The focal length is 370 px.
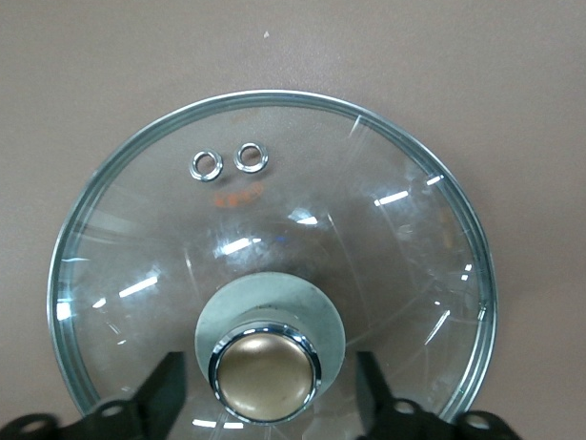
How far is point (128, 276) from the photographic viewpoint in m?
0.192

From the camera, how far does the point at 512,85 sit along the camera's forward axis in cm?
18.7

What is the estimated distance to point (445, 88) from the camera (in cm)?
18.8

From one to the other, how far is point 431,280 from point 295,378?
0.101 m

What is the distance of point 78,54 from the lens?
0.185 meters

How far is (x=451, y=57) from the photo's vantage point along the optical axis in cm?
18.6

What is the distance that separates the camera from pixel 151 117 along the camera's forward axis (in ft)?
0.620

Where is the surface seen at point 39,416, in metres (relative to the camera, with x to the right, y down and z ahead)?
(-0.073, 0.057, 0.105)

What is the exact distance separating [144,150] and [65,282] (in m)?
0.081

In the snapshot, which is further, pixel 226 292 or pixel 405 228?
pixel 405 228

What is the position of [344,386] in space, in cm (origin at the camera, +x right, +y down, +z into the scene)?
(2.8, 9.1, 20.0)

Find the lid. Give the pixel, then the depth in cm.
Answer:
[271, 202], 18.4 cm

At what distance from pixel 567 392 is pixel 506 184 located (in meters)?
0.128

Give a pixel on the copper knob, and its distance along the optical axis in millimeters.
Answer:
(265,375), 128 millimeters

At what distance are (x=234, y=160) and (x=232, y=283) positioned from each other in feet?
0.206

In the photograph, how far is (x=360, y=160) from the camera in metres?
0.185

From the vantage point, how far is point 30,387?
0.684ft

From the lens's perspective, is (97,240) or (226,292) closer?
(226,292)
